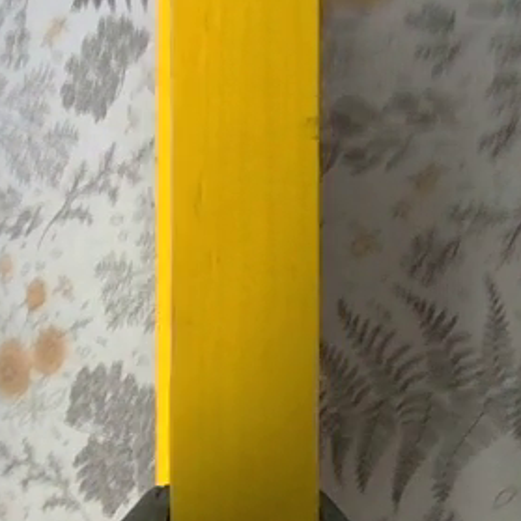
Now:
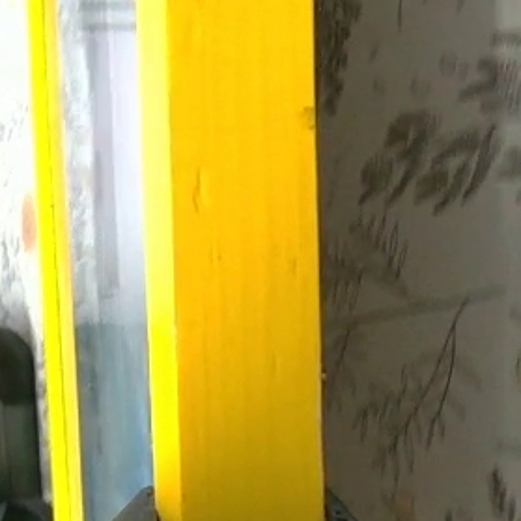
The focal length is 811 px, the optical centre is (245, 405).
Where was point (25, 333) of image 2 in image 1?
out of view
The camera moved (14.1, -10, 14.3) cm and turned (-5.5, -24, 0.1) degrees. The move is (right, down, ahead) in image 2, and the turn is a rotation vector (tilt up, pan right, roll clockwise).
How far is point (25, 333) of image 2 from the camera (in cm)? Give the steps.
Match in image 1: out of view, so can't triangulate
Depth ≈ 52.7 cm
